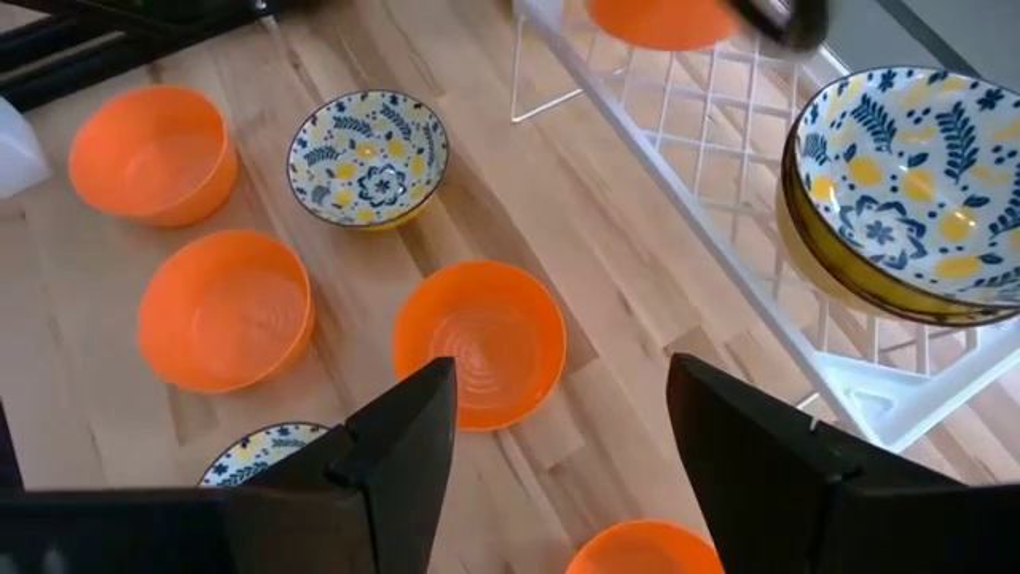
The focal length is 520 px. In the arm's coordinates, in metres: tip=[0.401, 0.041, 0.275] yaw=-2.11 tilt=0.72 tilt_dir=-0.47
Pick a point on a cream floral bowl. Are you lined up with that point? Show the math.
Cream floral bowl: pixel (909, 129)
Going straight down, the gripper lands at: (559, 454)
Offset right in the picture ≈ 0.170 m
Offset up in the picture ≈ 0.139 m
Picture right, in the arm's axes = (cos(yaw), sin(yaw)) = (cos(-2.11), sin(-2.11)) = (-0.513, -0.858)
Picture up, in the arm's axes = (-sin(yaw), cos(yaw)) = (0.858, -0.513)
Move = offset right · picture right + offset up · picture up = 0.170 · (-0.513, -0.858) + 0.139 · (0.858, -0.513) = (0.032, -0.217) m
Target = tip + move = (0.401, 0.041) + (0.032, -0.217) = (0.433, -0.176) m
Length of the move = √(0.032² + (-0.217)²) = 0.219 m
Lined up (within 0.02 m)? 0.219 ≥ 0.02, so no
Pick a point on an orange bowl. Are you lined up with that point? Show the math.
Orange bowl: pixel (225, 313)
Going straight down, the gripper lands at: (559, 454)
Offset right in the picture ≈ -0.260 m
Offset up in the picture ≈ 0.104 m
Picture right, in the arm's axes = (cos(yaw), sin(yaw)) = (cos(-2.11), sin(-2.11)) = (-0.513, -0.858)
Picture up, in the arm's axes = (-sin(yaw), cos(yaw)) = (0.858, -0.513)
Move = offset right · picture right + offset up · picture up = -0.260 · (-0.513, -0.858) + 0.104 · (0.858, -0.513) = (0.223, 0.170) m
Target = tip + move = (0.401, 0.041) + (0.223, 0.170) = (0.624, 0.211) m
Length of the move = √(0.223² + 0.170²) = 0.280 m
Lined up (within 0.02 m)? 0.280 ≥ 0.02, so no
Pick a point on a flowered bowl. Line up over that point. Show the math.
Flowered bowl: pixel (274, 440)
Going straight down, the gripper lands at: (559, 454)
Offset right in the picture ≈ -0.186 m
Offset up in the picture ≈ 0.005 m
Picture right, in the arm's axes = (cos(yaw), sin(yaw)) = (cos(-2.11), sin(-2.11)) = (-0.513, -0.858)
Picture up, in the arm's axes = (-sin(yaw), cos(yaw)) = (0.858, -0.513)
Move = offset right · picture right + offset up · picture up = -0.186 · (-0.513, -0.858) + 0.005 · (0.858, -0.513) = (0.100, 0.157) m
Target = tip + move = (0.401, 0.041) + (0.100, 0.157) = (0.501, 0.198) m
Length of the move = √(0.100² + 0.157²) = 0.186 m
Lined up to begin with (within 0.02 m)? 0.186 ≥ 0.02, so no
